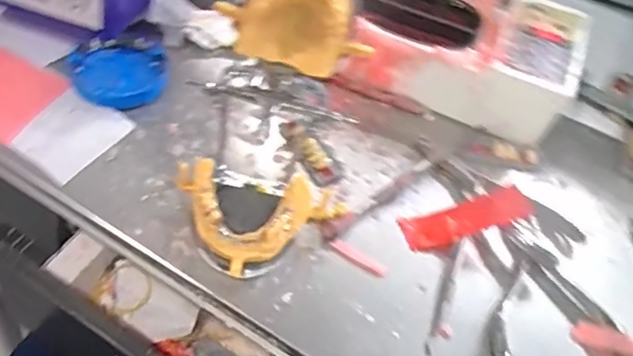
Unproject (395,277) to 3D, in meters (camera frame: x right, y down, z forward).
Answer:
(0.048, 0.065, 0.396)

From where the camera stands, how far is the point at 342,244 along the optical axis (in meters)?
0.400

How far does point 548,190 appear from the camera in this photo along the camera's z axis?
48.4 cm

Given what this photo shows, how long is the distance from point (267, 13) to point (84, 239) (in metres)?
0.294

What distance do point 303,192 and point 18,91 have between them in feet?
0.832

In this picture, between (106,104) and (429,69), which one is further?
(429,69)

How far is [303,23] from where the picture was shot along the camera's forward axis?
13.46 inches

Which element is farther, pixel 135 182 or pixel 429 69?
pixel 429 69

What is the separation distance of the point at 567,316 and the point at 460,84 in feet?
0.609

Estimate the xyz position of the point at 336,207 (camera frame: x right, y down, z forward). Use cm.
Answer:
(1.1, 2.0, 41.4)

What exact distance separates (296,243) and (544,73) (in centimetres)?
23.8

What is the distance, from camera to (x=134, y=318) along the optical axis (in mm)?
498

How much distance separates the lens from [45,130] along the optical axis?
400 millimetres

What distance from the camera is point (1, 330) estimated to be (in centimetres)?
77.4

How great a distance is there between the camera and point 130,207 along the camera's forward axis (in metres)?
0.380

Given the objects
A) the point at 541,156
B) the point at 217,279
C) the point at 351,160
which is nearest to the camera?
the point at 217,279

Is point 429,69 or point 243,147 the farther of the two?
point 429,69

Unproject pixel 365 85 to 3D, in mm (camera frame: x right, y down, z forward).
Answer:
(38, -78, 510)

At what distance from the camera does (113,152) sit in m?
0.402

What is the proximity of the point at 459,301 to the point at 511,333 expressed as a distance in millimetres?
34

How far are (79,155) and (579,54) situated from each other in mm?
393

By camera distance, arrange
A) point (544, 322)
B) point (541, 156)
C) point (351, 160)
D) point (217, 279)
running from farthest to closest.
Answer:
point (541, 156) → point (351, 160) → point (544, 322) → point (217, 279)

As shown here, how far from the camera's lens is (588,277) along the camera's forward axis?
1.392 ft
